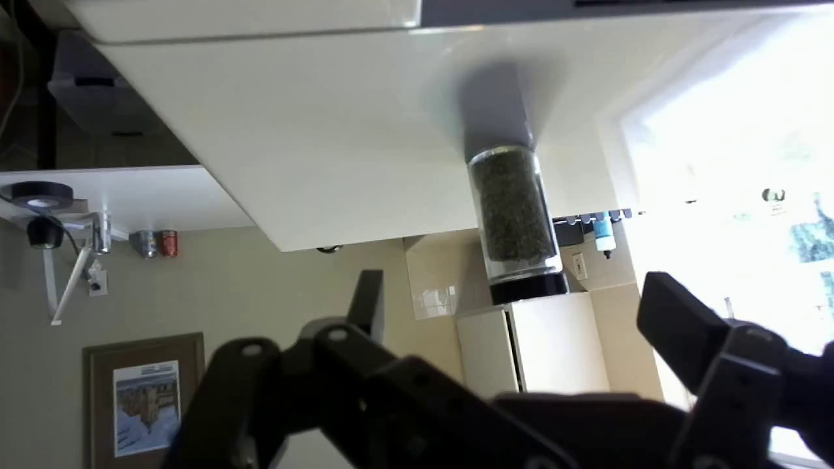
The bottle near <511, 204> is roughly 1.6in across.
The actual length of the bottle near <511, 204> is close to 3.5in.
The camera is separated from the bottle near <511, 204> by 10.5in.
